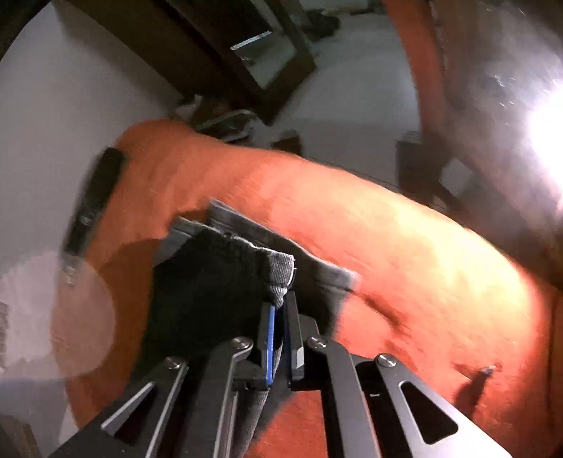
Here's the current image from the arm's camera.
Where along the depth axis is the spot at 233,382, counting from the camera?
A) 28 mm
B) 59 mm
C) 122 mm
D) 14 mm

B

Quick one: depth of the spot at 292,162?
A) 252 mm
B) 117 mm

A

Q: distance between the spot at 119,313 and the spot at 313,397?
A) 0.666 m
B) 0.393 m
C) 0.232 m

B

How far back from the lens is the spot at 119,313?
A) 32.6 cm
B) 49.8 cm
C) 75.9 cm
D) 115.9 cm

A

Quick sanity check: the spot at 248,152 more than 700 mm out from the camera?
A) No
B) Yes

A

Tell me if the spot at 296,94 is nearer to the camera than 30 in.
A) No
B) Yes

A

